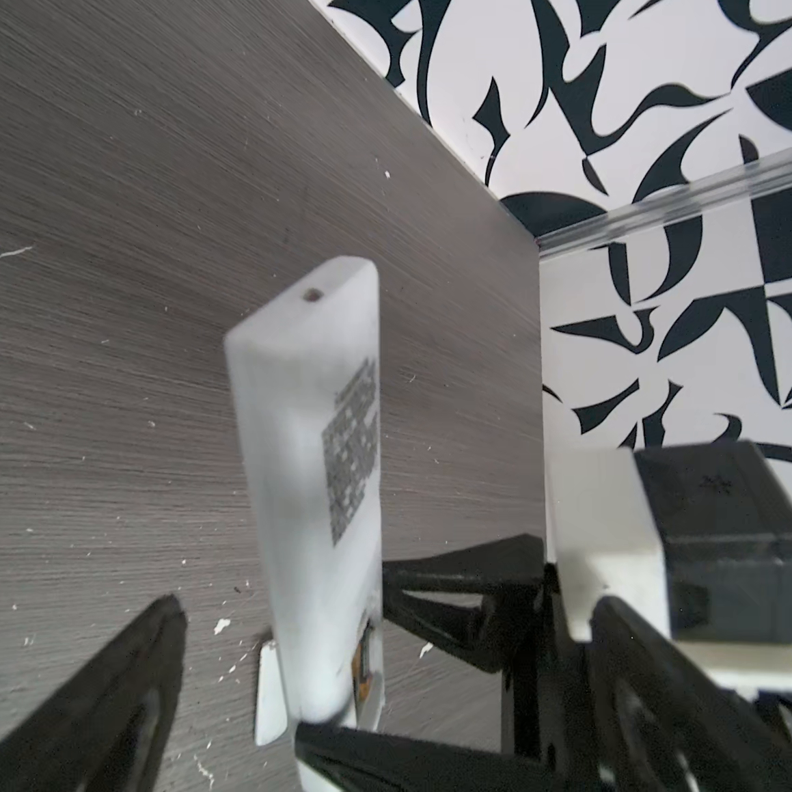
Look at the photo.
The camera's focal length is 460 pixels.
To point my fingers straight at the white folding phone stand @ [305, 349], up or down in my image?
Up

